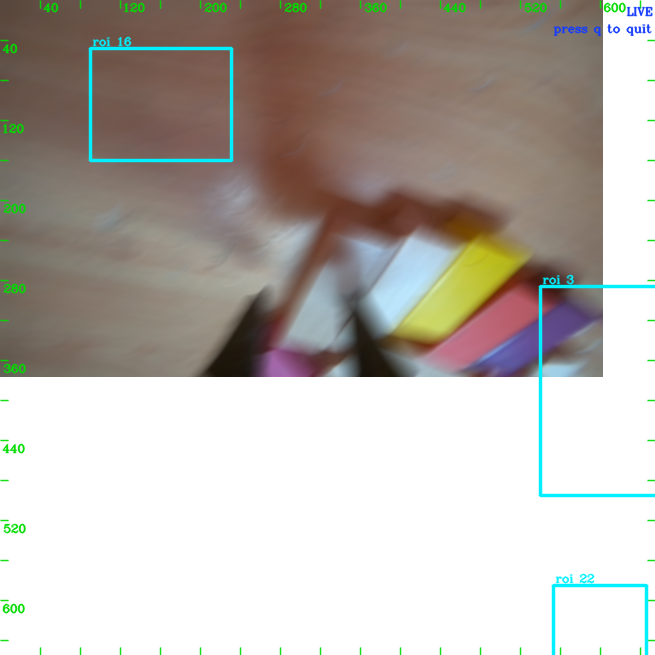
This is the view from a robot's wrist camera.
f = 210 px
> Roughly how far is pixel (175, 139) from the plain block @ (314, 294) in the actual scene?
That's roughly 8.4 cm.
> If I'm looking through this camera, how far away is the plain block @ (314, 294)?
9.6 cm.
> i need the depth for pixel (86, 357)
Pixel (86, 357) sits about 13.6 cm away.
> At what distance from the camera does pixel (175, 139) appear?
Close to 7.8 cm.
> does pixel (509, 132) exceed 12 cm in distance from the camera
No.
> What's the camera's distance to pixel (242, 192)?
8.8 cm.
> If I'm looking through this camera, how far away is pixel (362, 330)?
I'd say 7.3 cm.
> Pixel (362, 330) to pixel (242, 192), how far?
It comes to 6.6 cm.
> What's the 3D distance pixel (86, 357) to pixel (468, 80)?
Approximately 24.9 cm.
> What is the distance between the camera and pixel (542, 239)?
10.3 cm or so.
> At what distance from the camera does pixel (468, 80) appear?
7.2 cm, roughly.
